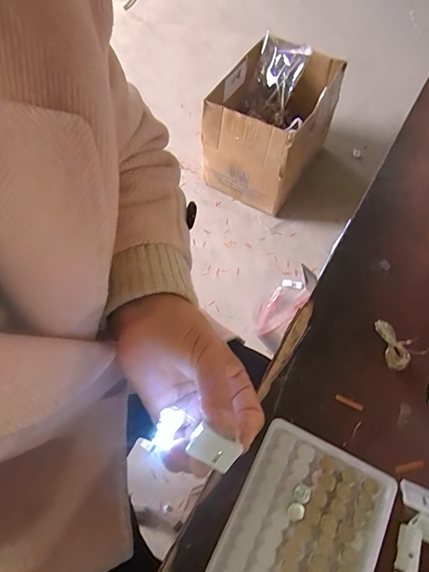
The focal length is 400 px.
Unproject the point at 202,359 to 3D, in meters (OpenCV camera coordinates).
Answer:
(-0.008, 0.046, 0.255)

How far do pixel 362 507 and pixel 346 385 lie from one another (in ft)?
0.288

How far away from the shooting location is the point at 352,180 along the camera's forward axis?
1.429 metres

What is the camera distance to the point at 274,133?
103.6cm

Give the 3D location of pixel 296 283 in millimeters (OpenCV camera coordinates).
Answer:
(238, -7, 1172)

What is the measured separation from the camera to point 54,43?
0.714 feet

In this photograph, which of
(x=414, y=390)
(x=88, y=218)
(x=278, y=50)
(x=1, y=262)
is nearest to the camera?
(x=1, y=262)

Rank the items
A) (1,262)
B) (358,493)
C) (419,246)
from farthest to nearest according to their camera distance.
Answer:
(419,246), (358,493), (1,262)

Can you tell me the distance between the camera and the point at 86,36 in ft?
0.737

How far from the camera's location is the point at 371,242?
1.358 ft

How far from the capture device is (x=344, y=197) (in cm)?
145.3

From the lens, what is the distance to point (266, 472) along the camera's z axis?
28.6 centimetres

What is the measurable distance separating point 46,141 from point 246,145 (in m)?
0.956

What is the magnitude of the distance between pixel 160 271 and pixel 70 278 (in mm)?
71

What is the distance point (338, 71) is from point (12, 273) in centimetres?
119.9

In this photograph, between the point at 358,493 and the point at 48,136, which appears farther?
the point at 358,493

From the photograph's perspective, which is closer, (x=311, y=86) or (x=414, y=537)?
(x=414, y=537)

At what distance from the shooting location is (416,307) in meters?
0.364

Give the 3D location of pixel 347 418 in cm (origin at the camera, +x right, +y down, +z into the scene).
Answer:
(10.5, 10.5, 32.0)

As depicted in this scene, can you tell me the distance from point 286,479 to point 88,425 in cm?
18.3

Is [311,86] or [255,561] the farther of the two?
[311,86]

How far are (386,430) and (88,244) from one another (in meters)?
0.262

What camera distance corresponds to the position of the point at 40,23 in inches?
8.35
